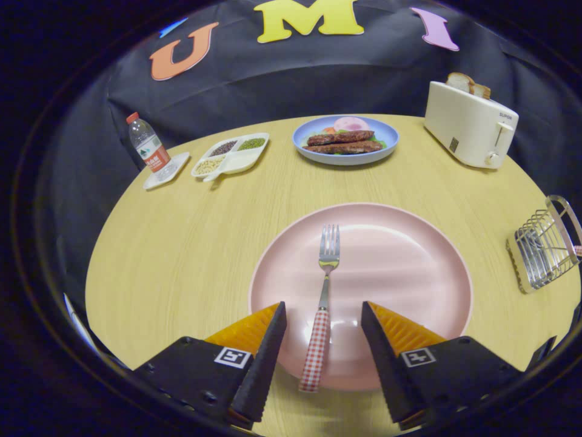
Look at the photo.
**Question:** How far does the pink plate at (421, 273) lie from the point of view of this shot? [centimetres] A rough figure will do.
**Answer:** Roughly 15 centimetres.

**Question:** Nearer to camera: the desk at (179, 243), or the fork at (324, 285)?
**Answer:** The fork.

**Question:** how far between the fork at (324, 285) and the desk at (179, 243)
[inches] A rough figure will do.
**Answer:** Roughly 9 inches.

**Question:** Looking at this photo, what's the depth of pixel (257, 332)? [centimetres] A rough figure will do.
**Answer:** Roughly 10 centimetres.

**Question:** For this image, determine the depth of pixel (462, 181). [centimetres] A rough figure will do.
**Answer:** Roughly 23 centimetres.

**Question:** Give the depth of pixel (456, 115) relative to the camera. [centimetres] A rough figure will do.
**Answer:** Roughly 21 centimetres.

